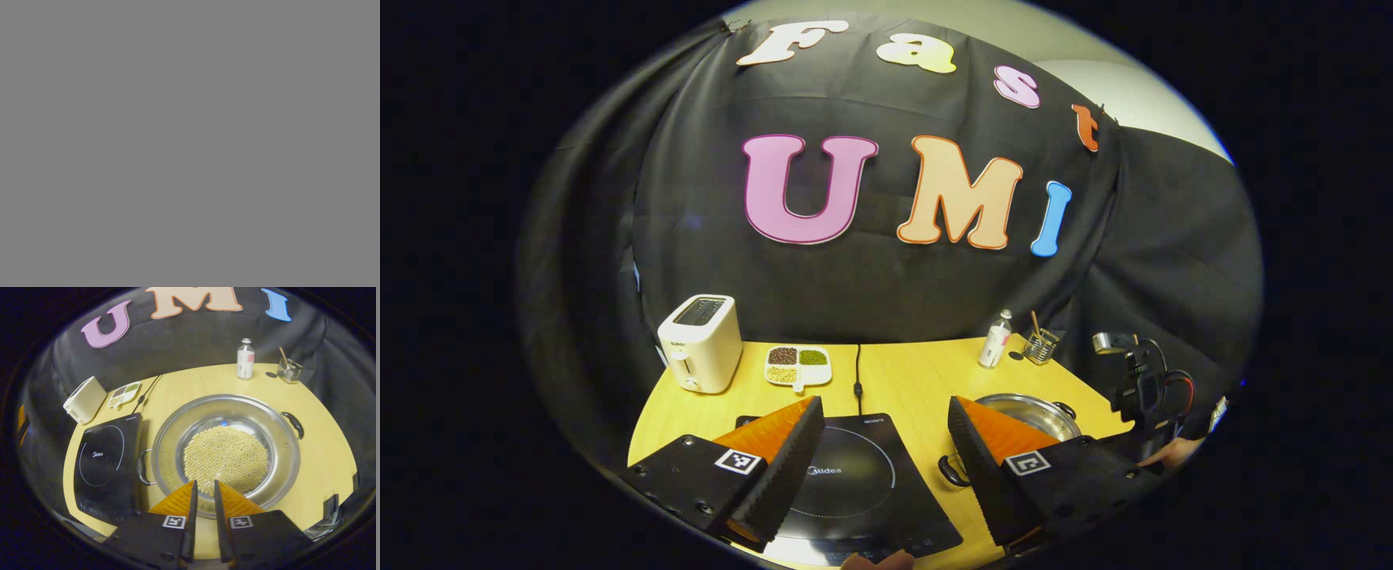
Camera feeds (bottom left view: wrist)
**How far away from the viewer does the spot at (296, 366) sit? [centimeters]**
About 31.4 centimeters.

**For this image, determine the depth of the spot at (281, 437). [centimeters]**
21.2 centimeters.

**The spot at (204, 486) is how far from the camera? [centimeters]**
The spot at (204, 486) sits about 23.1 centimeters away.

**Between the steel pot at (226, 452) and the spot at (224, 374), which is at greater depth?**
The spot at (224, 374) is deeper.

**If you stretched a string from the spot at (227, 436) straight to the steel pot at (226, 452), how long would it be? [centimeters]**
Approximately 4.6 centimeters.

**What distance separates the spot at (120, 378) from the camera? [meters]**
Estimated at 0.545 meters.

